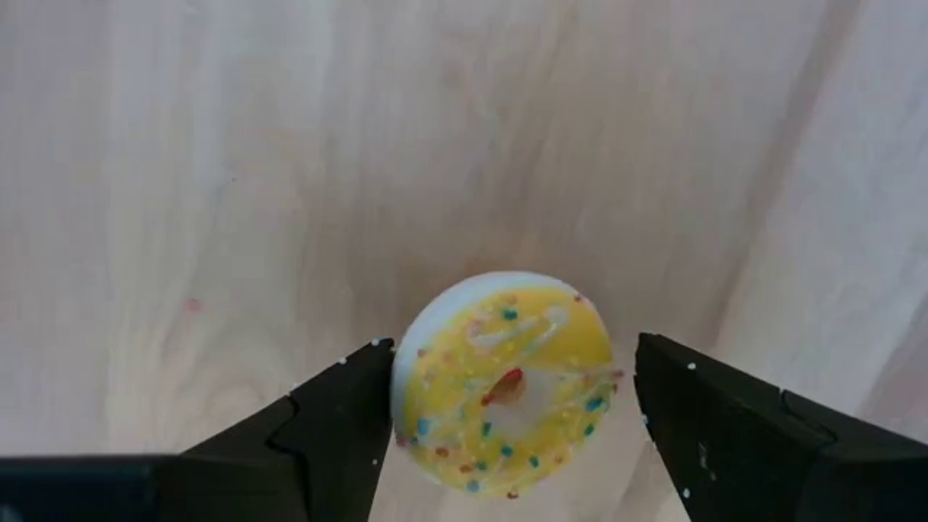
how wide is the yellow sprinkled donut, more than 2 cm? Yes
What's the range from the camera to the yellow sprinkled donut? Depth: 9.0 cm.
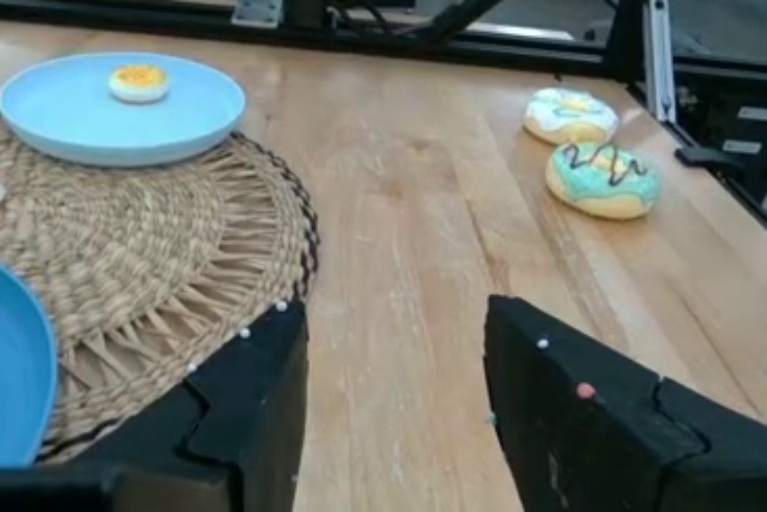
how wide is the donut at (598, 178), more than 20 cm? No
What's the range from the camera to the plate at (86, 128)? Depth: 51.2 cm.
